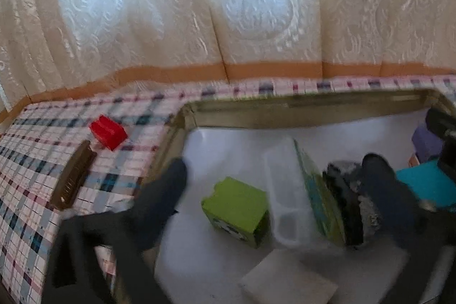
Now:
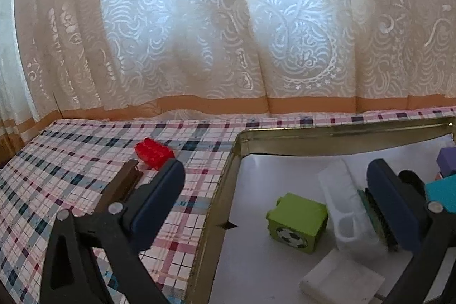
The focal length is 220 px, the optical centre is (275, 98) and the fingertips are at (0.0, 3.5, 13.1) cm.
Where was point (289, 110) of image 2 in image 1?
[249, 77]
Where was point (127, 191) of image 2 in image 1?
[82, 173]
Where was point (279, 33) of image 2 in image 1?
out of view
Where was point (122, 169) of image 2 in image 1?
[76, 151]
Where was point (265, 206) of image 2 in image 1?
[204, 191]
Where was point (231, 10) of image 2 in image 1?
out of view
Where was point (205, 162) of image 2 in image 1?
[155, 138]
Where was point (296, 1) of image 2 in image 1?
out of view
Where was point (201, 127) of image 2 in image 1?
[156, 99]
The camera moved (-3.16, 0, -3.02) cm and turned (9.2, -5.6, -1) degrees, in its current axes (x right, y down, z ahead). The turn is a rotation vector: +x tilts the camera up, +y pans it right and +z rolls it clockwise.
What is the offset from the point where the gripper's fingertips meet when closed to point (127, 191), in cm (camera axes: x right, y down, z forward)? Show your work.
In image 1: (82, 173)
Lens distortion: too large to triangulate
Depth ≈ 20.1 cm
Right of the camera ≈ -17.6 cm
Down from the camera ≈ 11.1 cm
Offset = (right, down, depth) - fingertips = (-17.6, 11.1, 20.1) - (0.0, 3.5, 13.1) = (-17.6, 7.6, 7.0) cm
Is that point where the fingertips would close? no
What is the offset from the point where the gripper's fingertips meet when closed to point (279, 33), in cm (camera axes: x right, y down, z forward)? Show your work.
In image 1: out of view, so can't triangulate
Depth ≈ 30.9 cm
Right of the camera ≈ 0.6 cm
Down from the camera ≈ -9.4 cm
Offset = (right, down, depth) - fingertips = (0.6, -9.4, 30.9) - (0.0, 3.5, 13.1) = (0.6, -12.9, 17.8) cm
Is that point where the fingertips would close? no
